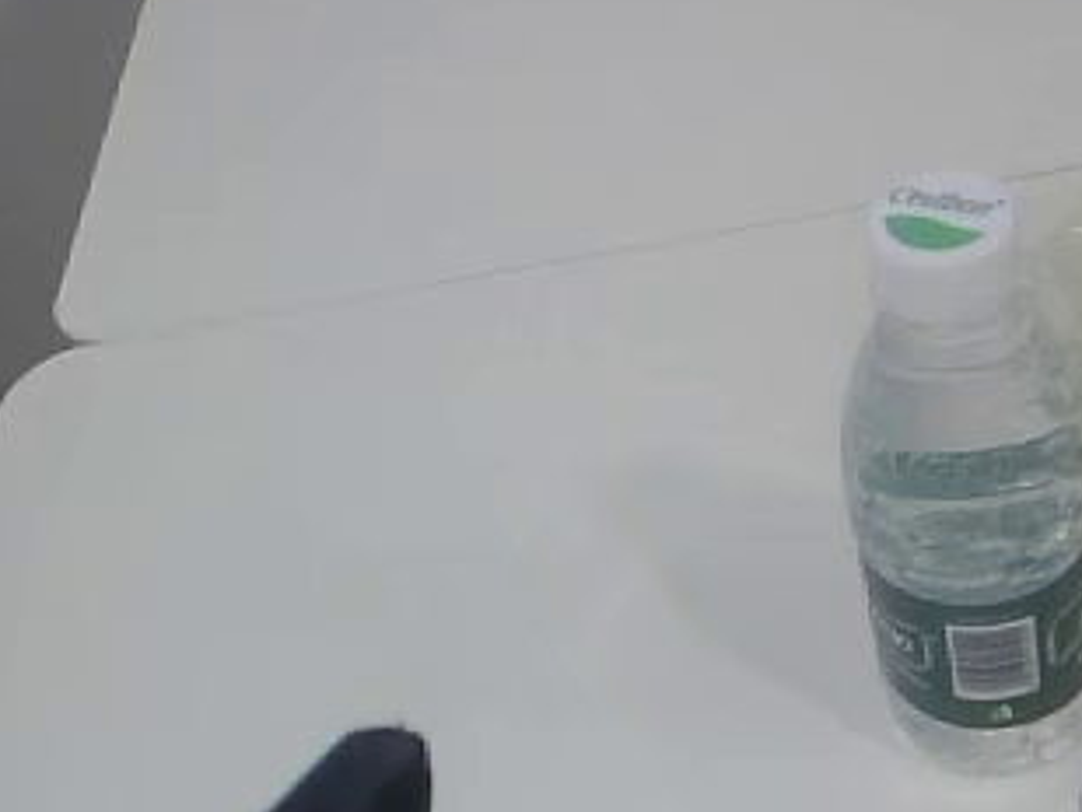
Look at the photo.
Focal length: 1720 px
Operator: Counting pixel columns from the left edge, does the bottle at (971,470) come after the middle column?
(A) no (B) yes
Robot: B
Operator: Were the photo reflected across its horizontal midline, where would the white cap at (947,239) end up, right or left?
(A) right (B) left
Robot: A
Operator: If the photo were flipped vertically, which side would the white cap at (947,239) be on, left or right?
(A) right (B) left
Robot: A
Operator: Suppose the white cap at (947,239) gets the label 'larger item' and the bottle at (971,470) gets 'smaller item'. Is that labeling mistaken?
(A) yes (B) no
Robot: A
